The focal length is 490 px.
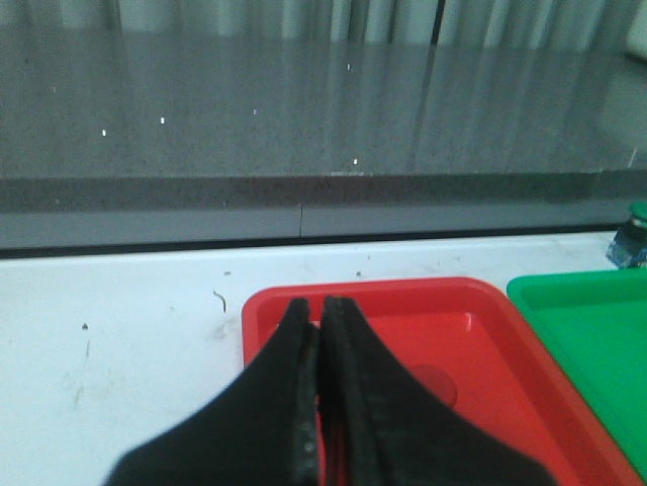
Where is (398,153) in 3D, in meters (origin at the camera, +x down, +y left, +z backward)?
(-0.085, -0.095, -0.631)

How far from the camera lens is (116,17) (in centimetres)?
106.0

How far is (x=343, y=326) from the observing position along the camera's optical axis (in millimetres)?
103

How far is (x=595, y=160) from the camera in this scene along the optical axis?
0.655 m

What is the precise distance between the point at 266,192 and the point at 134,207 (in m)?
0.143

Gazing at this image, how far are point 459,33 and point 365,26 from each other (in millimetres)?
234

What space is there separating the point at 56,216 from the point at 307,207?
0.892 ft

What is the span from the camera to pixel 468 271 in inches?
23.21

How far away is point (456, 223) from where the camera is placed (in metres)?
0.637

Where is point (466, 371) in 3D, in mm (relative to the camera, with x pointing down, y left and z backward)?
(136, -128, -449)

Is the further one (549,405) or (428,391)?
(549,405)

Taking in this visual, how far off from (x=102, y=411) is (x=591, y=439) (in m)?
0.368

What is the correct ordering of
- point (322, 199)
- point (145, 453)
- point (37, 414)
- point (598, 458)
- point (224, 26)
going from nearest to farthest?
point (145, 453) < point (598, 458) < point (37, 414) < point (322, 199) < point (224, 26)

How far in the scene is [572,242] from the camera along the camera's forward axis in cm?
66.6

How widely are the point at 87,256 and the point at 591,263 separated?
602 mm

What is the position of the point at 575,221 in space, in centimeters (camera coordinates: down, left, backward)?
(0.1, -33.6, -66.9)

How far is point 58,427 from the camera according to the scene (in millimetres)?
374

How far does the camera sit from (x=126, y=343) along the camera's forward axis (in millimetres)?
451

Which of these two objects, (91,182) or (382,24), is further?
(382,24)

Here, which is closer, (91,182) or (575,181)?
(91,182)

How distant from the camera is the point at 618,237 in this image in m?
0.627

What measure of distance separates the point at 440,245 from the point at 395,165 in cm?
12.3

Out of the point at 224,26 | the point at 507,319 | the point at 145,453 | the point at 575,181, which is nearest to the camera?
the point at 145,453
